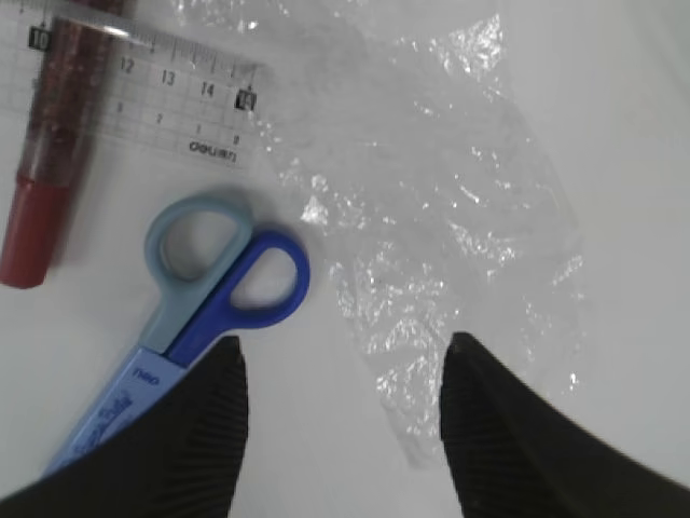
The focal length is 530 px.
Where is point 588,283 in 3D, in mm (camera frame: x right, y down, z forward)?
(90, 17, 198)

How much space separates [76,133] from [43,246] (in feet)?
0.11

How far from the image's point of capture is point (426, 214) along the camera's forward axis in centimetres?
17.7

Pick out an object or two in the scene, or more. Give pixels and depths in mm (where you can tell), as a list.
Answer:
- crinkled clear plastic sheet (453, 195)
- blue-handled scissors (206, 287): 167 mm

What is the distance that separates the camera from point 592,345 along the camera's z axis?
8.25 inches

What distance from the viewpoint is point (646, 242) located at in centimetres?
19.6

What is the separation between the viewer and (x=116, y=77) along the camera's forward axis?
5.39 inches

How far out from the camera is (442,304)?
0.627 feet

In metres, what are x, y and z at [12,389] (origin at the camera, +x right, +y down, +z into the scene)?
(-0.110, 0.049, 0.175)

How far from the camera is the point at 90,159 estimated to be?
154 mm

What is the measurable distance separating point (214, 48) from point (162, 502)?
0.12m

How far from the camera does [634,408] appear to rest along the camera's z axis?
0.740ft

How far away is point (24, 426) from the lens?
0.595ft

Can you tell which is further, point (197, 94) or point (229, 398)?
point (197, 94)

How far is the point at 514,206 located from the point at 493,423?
4.30 inches

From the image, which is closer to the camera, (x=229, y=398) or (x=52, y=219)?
(x=229, y=398)

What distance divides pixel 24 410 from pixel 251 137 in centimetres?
12.3

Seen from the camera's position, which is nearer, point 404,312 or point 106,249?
point 106,249
